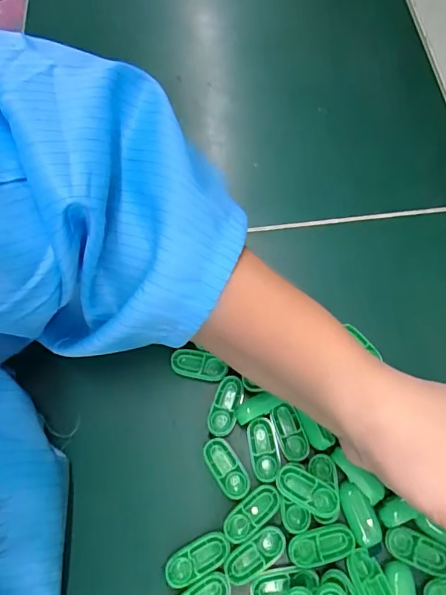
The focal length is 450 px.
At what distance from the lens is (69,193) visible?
19.7cm

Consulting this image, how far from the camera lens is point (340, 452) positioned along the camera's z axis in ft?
0.82

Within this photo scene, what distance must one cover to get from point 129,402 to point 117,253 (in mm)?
97

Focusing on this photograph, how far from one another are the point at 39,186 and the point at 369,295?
0.886 ft

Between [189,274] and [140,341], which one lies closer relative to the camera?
[189,274]

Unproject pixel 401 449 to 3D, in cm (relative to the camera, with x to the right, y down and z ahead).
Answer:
(6.8, 5.8, 17.0)

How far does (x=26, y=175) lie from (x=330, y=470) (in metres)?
0.21

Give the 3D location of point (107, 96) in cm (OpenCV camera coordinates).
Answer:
(-5.5, -9.6, 21.8)

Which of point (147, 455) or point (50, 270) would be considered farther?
point (147, 455)

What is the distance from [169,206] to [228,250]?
0.04 metres

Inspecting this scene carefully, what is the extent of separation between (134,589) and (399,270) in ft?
0.91

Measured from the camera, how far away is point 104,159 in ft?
0.69

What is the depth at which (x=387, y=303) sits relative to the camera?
37.7cm

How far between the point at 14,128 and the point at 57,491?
0.17 m

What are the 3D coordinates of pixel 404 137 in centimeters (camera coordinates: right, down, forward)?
(14.8, -13.0, 35.2)

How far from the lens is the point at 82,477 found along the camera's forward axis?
10.53 inches

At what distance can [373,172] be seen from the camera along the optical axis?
0.37m

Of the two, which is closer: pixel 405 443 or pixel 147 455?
pixel 405 443

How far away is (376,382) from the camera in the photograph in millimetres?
187

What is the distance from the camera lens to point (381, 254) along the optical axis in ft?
1.13

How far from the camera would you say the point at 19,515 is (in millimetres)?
220

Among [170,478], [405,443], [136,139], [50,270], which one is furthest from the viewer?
[170,478]

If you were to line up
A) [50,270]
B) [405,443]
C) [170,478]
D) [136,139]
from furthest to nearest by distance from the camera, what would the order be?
[170,478] > [136,139] > [50,270] > [405,443]
